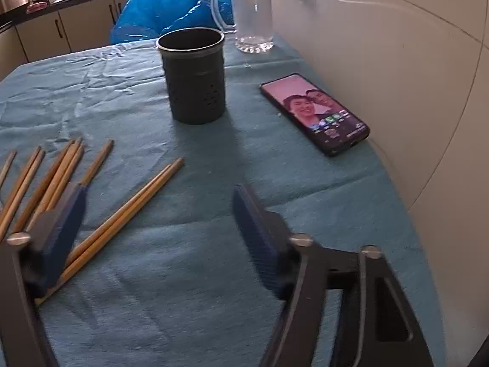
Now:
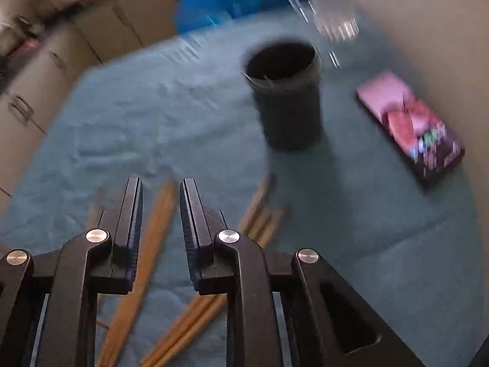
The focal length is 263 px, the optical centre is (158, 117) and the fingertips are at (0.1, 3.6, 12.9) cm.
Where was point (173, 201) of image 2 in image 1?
[78, 157]
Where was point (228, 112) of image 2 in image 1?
[142, 97]
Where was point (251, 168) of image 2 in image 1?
[157, 136]
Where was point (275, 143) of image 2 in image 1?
[179, 117]
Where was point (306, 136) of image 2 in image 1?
[210, 113]
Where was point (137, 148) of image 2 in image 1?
[54, 120]
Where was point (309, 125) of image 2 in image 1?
[214, 102]
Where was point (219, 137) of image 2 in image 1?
[131, 114]
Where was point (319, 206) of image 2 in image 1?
[218, 164]
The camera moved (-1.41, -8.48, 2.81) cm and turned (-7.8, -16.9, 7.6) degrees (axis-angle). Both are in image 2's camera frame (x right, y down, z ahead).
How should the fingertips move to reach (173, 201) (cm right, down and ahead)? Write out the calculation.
Match in image 1: (78, 157)
Lens distortion: small
With the camera's turn undone = (78, 157) rotated by (7.8, 16.9, -7.6) degrees = (162, 125)
Disparity in y = 125 − 201 = -76 px
Pixels from centre = 125 − 117 = 8 px
Depth = (focal length × move down − pixels from centre × move ahead) / disparity = (263 × (-8.48) − 8 × 2.81) / (-76) = (-2230.24 − 22.48) / (-76) = -2252.72 / (-76) = 29.6 cm
Right of the camera ≈ 1.8 cm
Down from the camera ≈ 9.7 cm
Offset = (right, down, depth) − fingertips = (1.8, 9.7, 29.6) − (0.1, 3.6, 12.9) = (1.7, 6.1, 16.7) cm
Is that point where the fingertips would close? no
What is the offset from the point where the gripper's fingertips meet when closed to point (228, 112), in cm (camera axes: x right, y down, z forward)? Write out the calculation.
Match in image 1: (142, 97)
Lens distortion: small
With the camera's turn undone = (142, 97) rotated by (7.8, 16.9, -7.6) degrees = (216, 56)
Disparity in y = 56 − 112 = -56 px
Pixels from centre = 56 − 117 = -61 px
Depth = (focal length × move down − pixels from centre × move ahead) / disparity = (263 × (-8.48) − (-61) × 2.81) / (-56) = (-2230.24 − (-171.41)) / (-56) = -2058.83 / (-56) = 36.8 cm
Right of the camera ≈ 10.2 cm
Down from the camera ≈ -0.7 cm
Offset = (right, down, depth) − fingertips = (10.2, -0.7, 36.8) − (0.1, 3.6, 12.9) = (10.1, -4.3, 23.9) cm
Is that point where the fingertips would close? no
